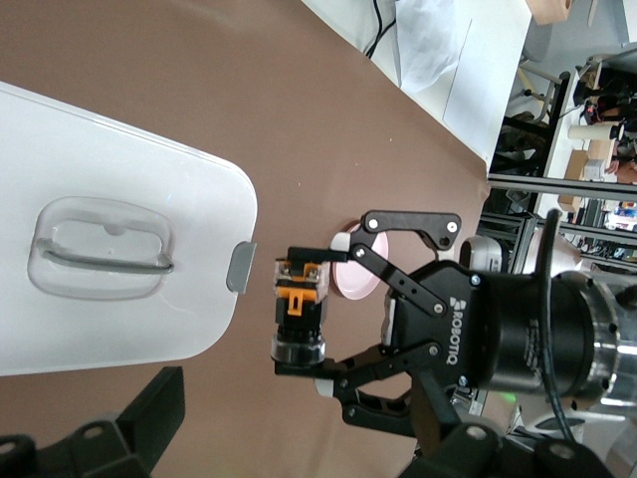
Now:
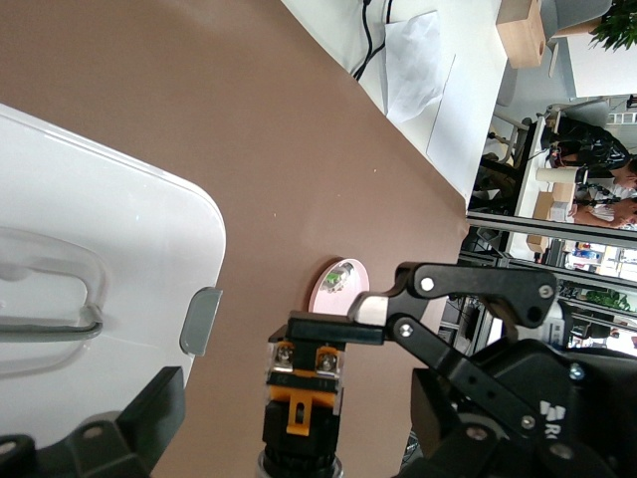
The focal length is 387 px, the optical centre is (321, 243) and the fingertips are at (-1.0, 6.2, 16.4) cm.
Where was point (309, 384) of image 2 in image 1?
[301, 285]
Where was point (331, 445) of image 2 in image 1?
[316, 324]
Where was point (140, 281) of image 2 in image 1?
[196, 236]
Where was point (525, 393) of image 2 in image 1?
[439, 292]
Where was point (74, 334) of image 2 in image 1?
[155, 270]
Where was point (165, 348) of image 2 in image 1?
[216, 286]
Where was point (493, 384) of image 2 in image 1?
[415, 285]
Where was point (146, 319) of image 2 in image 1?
[202, 264]
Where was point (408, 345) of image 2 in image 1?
[363, 262]
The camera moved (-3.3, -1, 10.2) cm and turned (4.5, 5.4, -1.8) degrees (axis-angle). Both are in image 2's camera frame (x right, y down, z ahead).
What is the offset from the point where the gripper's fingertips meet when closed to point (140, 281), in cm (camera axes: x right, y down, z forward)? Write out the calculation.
In image 1: (196, 236)
Lens distortion: small
Without the rotation = (196, 236) rotated by (-4.5, -5.4, 1.8) degrees = (154, 262)
Disparity in y = 262 - 281 = -19 px
Pixels from centre = 262 - 243 = 19 px
Depth = (focal length * move down - pixels from centre * move ahead) / disparity = (387 * (-1) - 19 * 10.2) / (-19) = (-387 - 193.8) / (-19) = -580.8 / (-19) = 30.6 cm
Right of the camera = (x - centre x) * depth / focal length = (140 - 321) * 30.6 / 387 = -14.3 cm
Down from the camera = (y - centre y) * depth / focal length = (281 - 243) * 30.6 / 387 = 3.0 cm
From the fingertips = (right, down, depth) - fingertips = (-14.3, 3.0, 30.6) - (-1.0, 6.2, 16.4) = (-13.3, -3.2, 14.2) cm
If I closed now, would that point be between the fingertips? no
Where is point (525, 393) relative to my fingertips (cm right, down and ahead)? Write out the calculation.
In image 1: (439, 292)
Lens distortion: small
Without the rotation = (439, 292) rotated by (-4.5, -5.4, 1.8) degrees = (399, 325)
Disparity in x = 399 - 525 = -126 px
Pixels from centre = 399 - 321 = 78 px
Depth = (focal length * move right - pixels from centre * move ahead) / disparity = (387 * (-3.3) - 78 * 10.2) / (-126) = (-1277.1 - 795.6) / (-126) = -2072.7 / (-126) = 16.4 cm
Right of the camera = (x - centre x) * depth / focal length = (525 - 321) * 16.4 / 387 = 8.6 cm
Down from the camera = (y - centre y) * depth / focal length = (393 - 243) * 16.4 / 387 = 6.4 cm
From the fingertips = (right, down, depth) - fingertips = (8.6, 6.4, 16.4) - (-1.0, 6.2, 16.4) = (9.6, 0.2, 0.0) cm
If I closed now, would that point be between the fingertips? no
